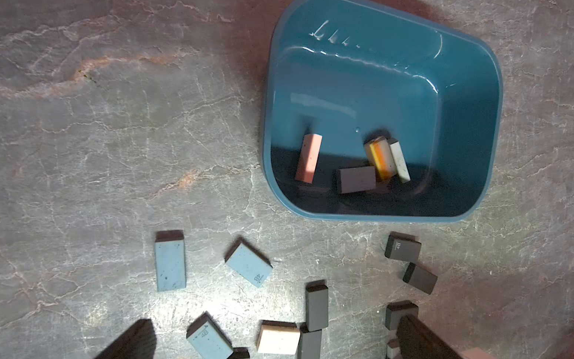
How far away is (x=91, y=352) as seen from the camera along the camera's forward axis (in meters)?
0.211

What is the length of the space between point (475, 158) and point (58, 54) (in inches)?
15.59

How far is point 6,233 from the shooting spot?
0.185 metres

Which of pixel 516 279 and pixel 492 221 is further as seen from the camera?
pixel 516 279

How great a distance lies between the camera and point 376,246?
0.310 m

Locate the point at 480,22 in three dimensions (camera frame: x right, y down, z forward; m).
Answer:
(0.245, -0.186, 0.336)

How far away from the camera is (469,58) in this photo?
267 mm

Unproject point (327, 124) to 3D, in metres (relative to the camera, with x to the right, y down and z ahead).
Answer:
(0.042, -0.054, 0.270)

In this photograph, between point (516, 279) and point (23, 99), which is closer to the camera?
point (23, 99)

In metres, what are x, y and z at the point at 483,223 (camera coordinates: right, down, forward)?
(0.283, 0.060, 0.372)

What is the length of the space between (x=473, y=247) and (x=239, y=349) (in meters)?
0.346

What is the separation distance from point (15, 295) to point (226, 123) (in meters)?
0.219

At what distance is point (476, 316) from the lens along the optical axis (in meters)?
0.384

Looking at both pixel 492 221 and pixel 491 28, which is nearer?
pixel 491 28

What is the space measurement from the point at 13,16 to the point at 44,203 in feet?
0.432

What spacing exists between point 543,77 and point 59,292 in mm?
639

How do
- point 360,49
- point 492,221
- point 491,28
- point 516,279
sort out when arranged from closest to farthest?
1. point 360,49
2. point 491,28
3. point 492,221
4. point 516,279

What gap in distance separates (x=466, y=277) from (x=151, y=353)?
423mm

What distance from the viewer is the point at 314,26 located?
0.749 feet

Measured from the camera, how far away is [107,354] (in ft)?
0.233

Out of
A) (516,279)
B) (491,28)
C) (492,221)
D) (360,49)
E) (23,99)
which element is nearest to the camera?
(23,99)

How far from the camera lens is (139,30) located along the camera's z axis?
207 millimetres

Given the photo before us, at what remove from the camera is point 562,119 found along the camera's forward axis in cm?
41.0
